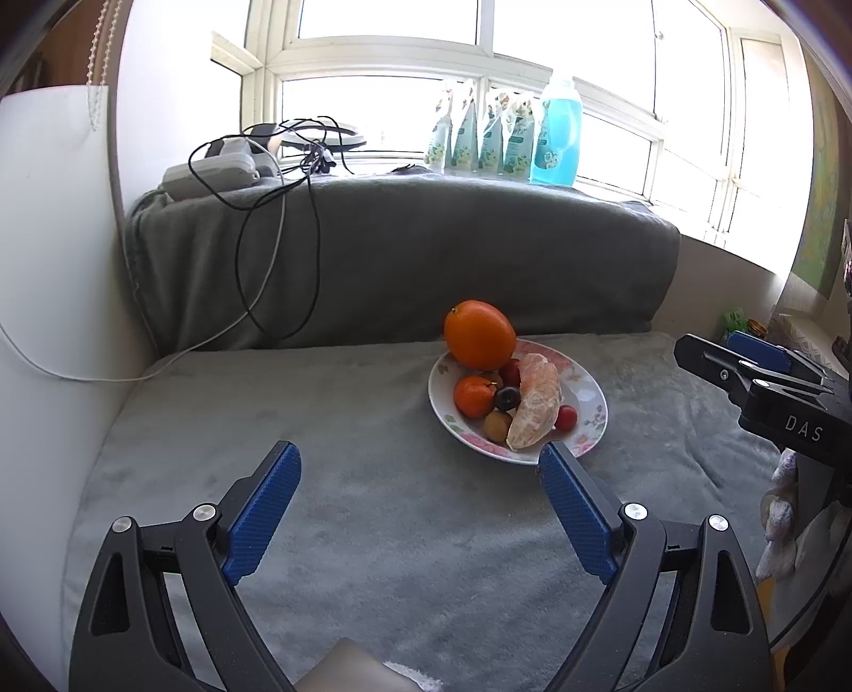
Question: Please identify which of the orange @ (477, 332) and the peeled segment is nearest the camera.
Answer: the peeled segment

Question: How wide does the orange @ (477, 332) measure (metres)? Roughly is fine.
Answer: 0.07 meters

